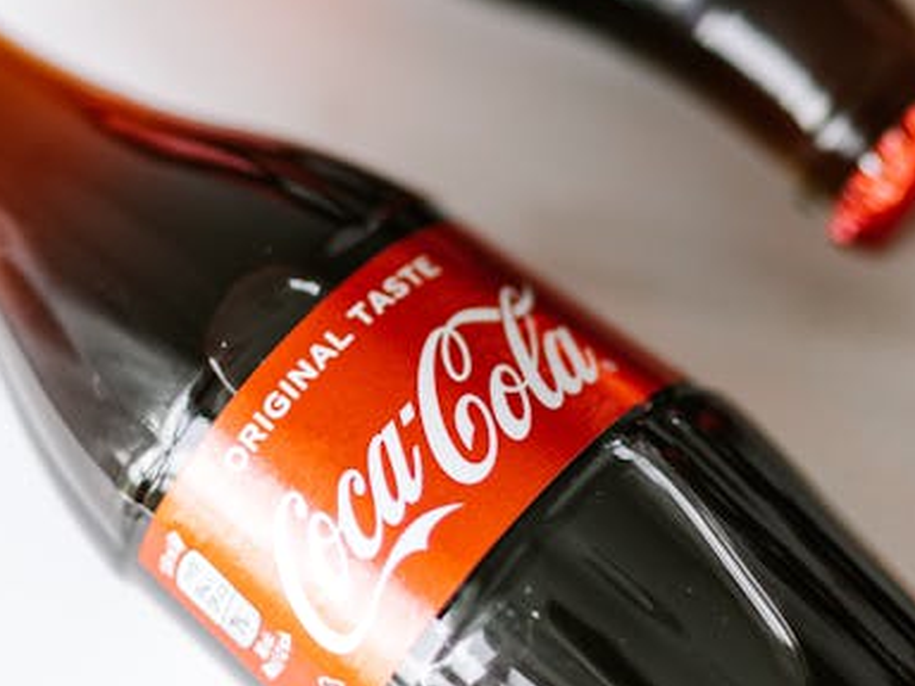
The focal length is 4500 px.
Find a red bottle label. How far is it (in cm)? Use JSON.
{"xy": [380, 465], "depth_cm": 53.0}
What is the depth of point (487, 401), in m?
0.534
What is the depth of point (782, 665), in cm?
53.5
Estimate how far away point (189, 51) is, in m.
0.627
